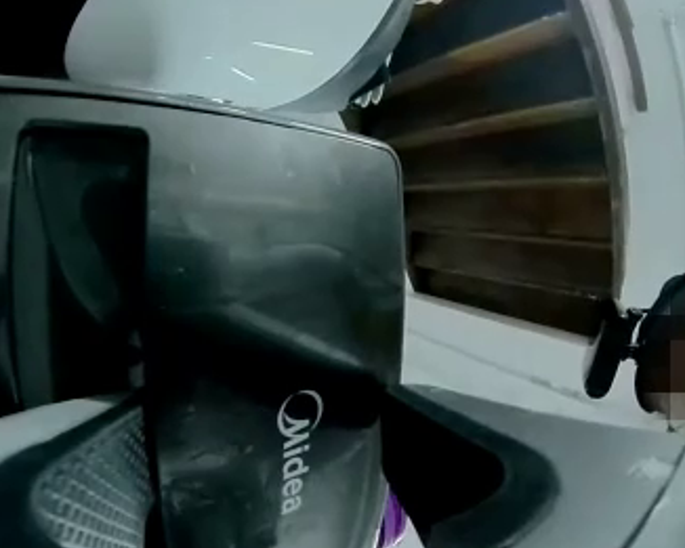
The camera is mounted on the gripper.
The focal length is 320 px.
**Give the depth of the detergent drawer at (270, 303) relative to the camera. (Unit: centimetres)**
8.9 cm.

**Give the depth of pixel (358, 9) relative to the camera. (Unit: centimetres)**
27.5 cm.

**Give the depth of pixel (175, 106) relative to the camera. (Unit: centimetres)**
6.6 cm.

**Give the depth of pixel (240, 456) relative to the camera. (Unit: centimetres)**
8.6 cm.

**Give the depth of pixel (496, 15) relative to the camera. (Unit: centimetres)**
87.7 cm.

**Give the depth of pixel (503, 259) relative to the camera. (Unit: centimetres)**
163.6 cm.

